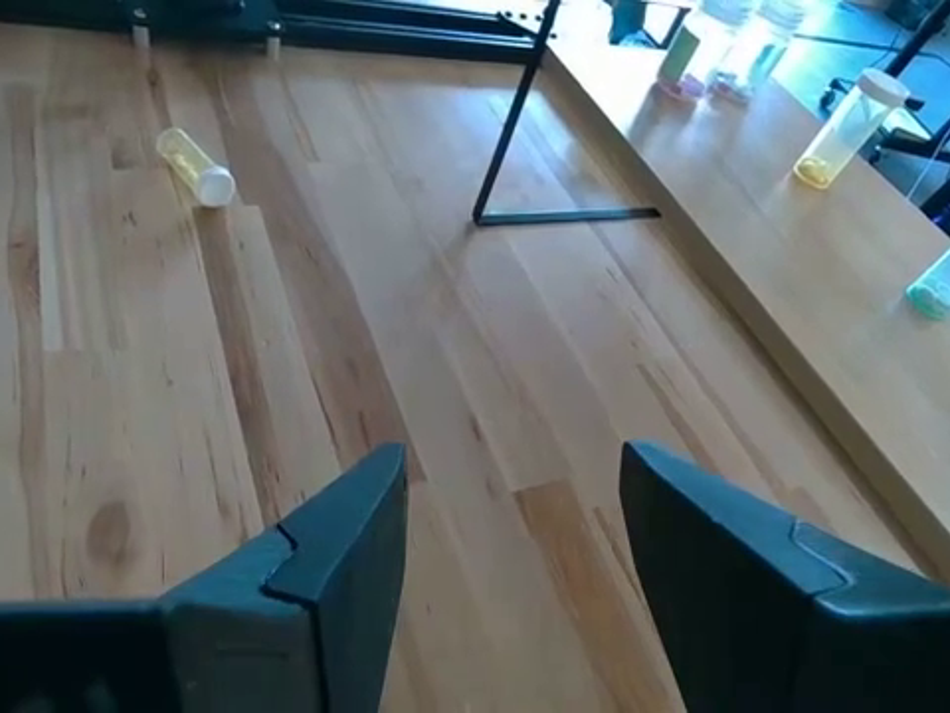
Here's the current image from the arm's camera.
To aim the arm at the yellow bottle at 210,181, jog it 17.9 cm left and 1.6 cm up.
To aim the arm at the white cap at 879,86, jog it 21.3 cm right and 7.2 cm up.
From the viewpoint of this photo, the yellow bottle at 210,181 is 42.5 cm away.
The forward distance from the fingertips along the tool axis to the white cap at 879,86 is 27.6 cm.
